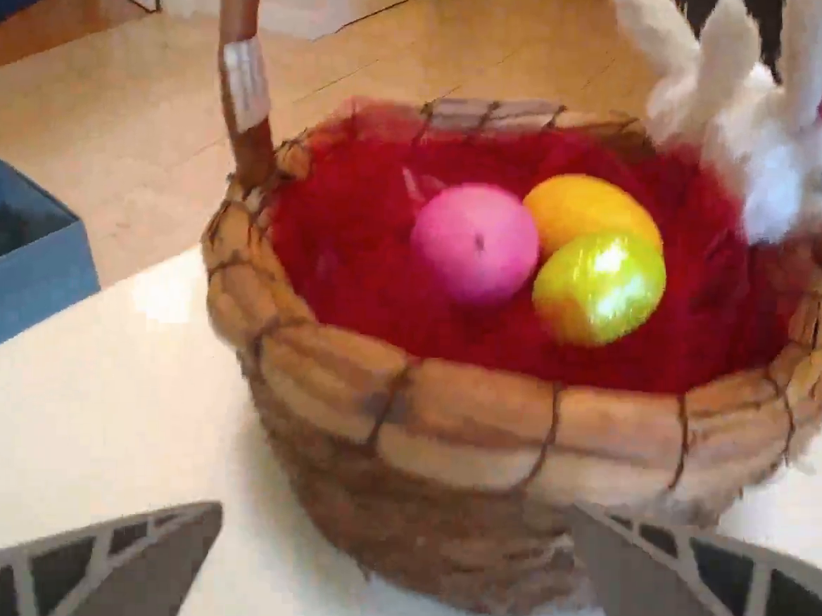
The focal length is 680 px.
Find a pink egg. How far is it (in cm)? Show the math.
Pixel: (472, 233)
Endpoints: (441, 192), (518, 291)
Size in the image = √((518 − 441)² + (291 − 192)²) = 125 px
Actual size ≈ 4.0 cm
Depth = focal length × actual size / size in the image = 680 × 4.0 / 125 = 21.8 cm
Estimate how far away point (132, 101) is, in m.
2.426
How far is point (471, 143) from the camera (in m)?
0.322
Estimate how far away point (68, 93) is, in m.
2.464
